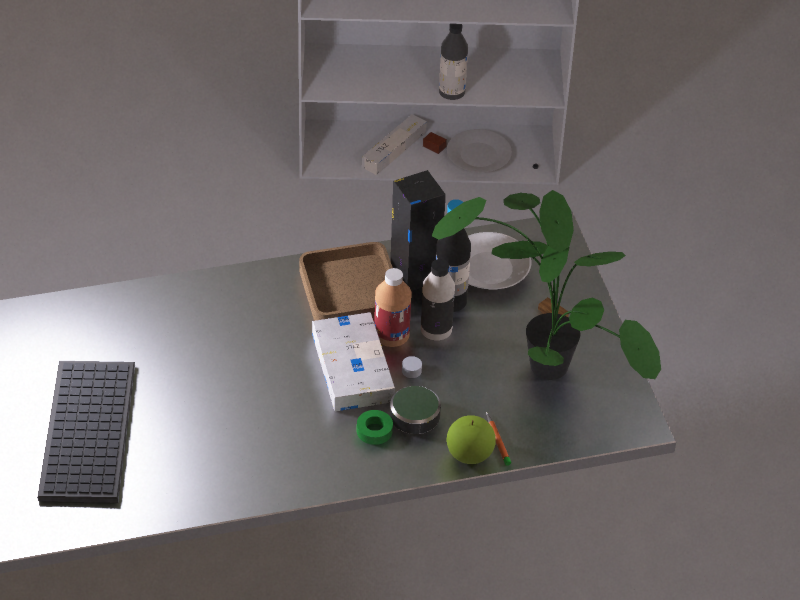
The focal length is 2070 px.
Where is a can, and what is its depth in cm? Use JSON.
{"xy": [415, 409], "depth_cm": 347.1}
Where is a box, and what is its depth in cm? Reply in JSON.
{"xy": [353, 361], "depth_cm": 354.2}
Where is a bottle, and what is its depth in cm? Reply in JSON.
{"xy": [393, 309], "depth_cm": 355.1}
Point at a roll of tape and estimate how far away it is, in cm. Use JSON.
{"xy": [374, 419], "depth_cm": 348.4}
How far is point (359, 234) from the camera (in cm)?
494.4
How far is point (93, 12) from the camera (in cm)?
551.2
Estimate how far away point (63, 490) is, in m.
3.351
